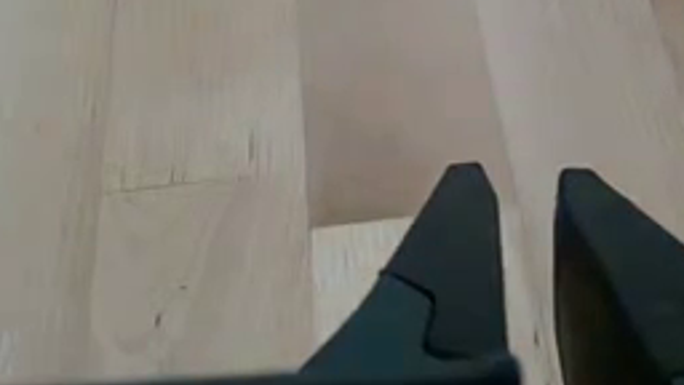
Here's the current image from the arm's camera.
Need depth of the spot at pixel [295, 54] from the camera.
A. 5.1 inches
B. 1.9 inches
C. 8.5 inches
D. 3.1 inches
C
I want the one farther from the camera, the spot at pixel [150, 340] or the spot at pixel [244, 36].
A. the spot at pixel [244, 36]
B. the spot at pixel [150, 340]
A
How far is the spot at pixel [268, 124] from me, looking through this camera?
A. 8.1 inches
B. 5.7 inches
C. 4.0 inches
A
What's the range from the camera to the spot at pixel [49, 258]?
A. 4.3 inches
B. 7.7 inches
B
Work out how much farther the spot at pixel [362, 84] lies from the camera than the spot at pixel [511, 266] does.
A. 23.4 inches
B. 10.9 inches
C. 2.4 inches
D. 5.1 inches
D
